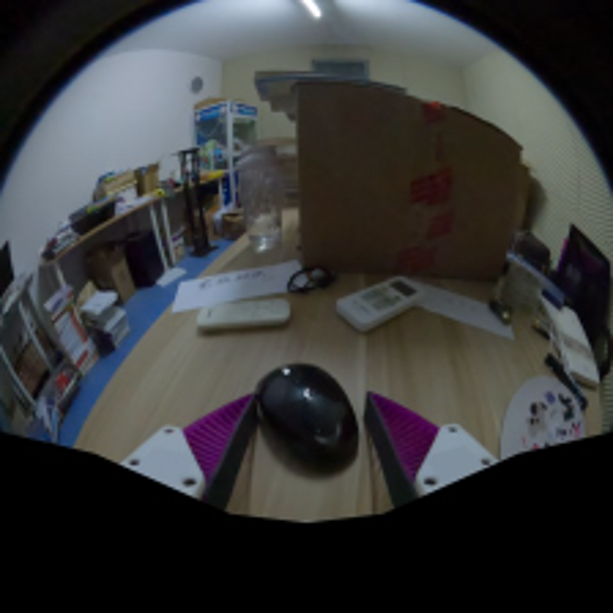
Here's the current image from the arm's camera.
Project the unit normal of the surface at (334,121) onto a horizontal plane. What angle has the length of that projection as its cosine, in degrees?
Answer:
1 degree
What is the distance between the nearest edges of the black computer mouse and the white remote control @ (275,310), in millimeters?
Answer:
100 mm
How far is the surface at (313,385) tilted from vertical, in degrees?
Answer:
81 degrees
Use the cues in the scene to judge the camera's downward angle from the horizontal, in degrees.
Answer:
36 degrees
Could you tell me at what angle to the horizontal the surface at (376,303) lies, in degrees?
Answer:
1 degree
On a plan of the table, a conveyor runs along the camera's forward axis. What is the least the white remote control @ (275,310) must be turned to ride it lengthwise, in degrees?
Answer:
84 degrees
